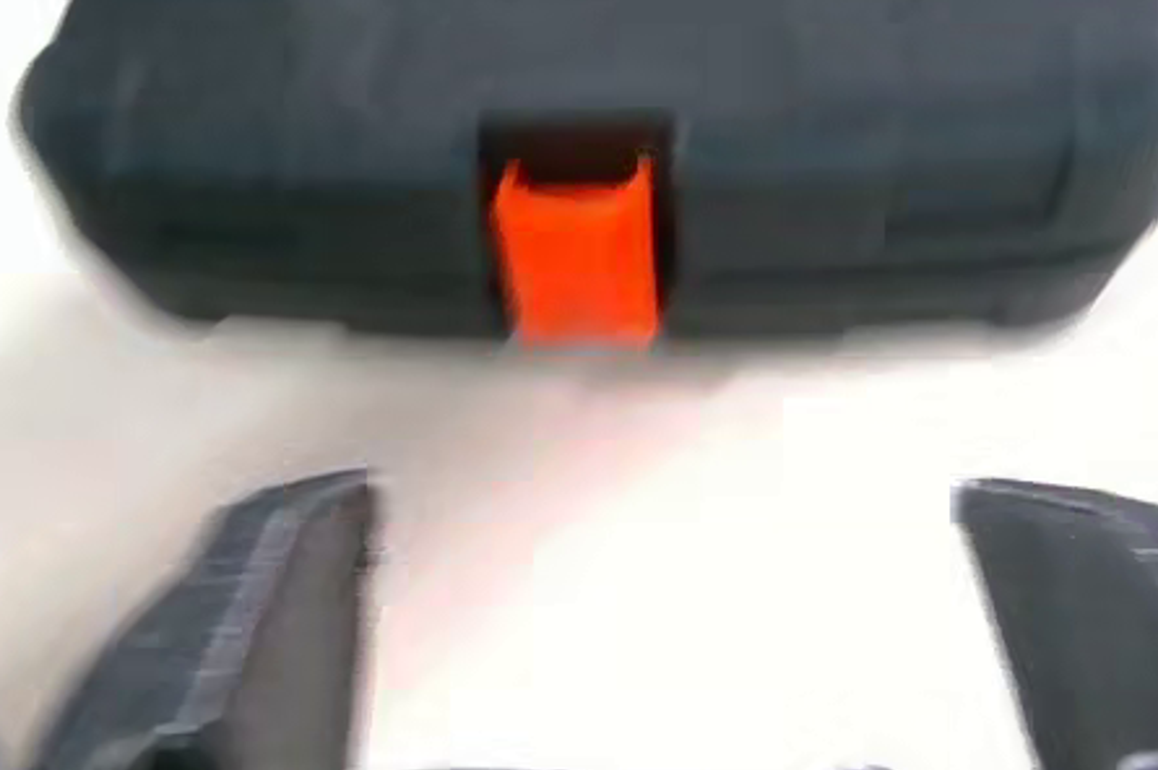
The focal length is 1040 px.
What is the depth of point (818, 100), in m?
0.167
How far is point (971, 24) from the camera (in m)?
0.171
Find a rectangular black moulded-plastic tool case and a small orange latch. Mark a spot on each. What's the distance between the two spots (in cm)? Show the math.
Rectangular black moulded-plastic tool case: pixel (904, 84), depth ≈ 16.7 cm
Small orange latch: pixel (579, 253), depth ≈ 17.2 cm
Gap in the image plane ≈ 5.9 cm
Depth gap = 17.2 − 16.7 = 0.5 cm
Distance = √(gap in the image plane² + depth gap²) = √(5.9² + 0.5²) = 5.9 cm
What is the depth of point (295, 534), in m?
0.079
